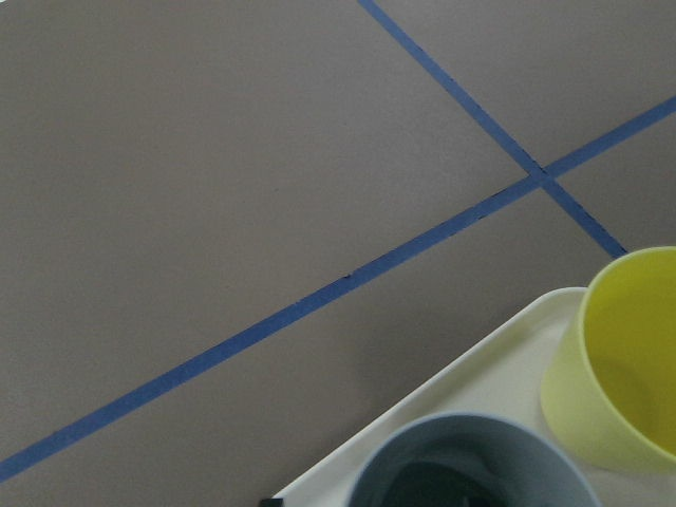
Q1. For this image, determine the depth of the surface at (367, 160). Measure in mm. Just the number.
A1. 314

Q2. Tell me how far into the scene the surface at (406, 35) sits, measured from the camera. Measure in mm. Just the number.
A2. 369

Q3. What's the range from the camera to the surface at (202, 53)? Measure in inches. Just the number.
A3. 14.8

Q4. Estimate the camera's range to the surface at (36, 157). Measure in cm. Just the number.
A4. 33.6

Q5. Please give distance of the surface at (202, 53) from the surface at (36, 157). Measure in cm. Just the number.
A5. 14.1

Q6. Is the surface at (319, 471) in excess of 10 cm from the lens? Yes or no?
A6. yes

